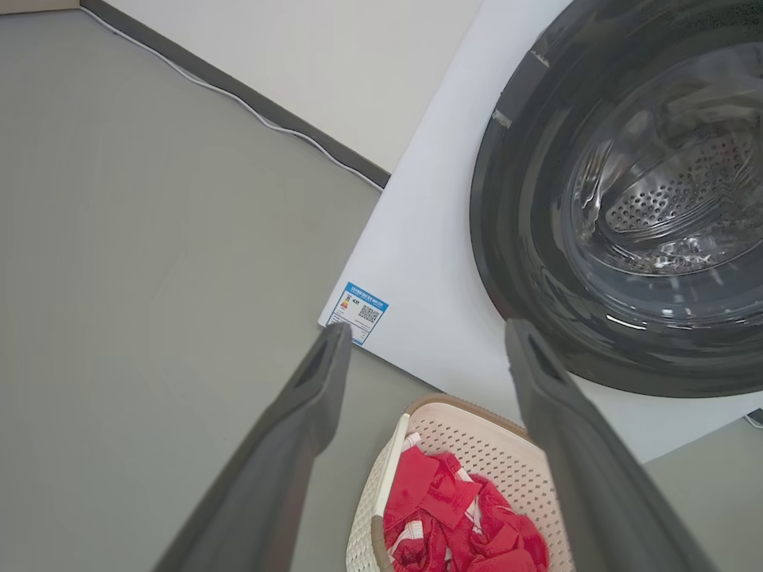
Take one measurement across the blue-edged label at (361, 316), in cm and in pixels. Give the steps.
Actual size ≈ 7.4 cm
Edges: (336, 302), (375, 325)
Apparent size = sqrt((375 - 336)^2 + (325 - 302)^2) = 45 px
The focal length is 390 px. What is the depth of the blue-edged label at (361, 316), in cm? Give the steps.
Distance = focal length * actual size / apparent size = 390 * 7.4 / 45 = 64.1 cm
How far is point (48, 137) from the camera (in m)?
0.591
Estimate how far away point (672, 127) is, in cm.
39.7
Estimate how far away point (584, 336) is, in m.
0.515
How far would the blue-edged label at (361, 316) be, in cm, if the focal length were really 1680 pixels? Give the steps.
Distance = focal length * actual size / apparent size = 1680 * 7.4 / 45 = 276.3 cm
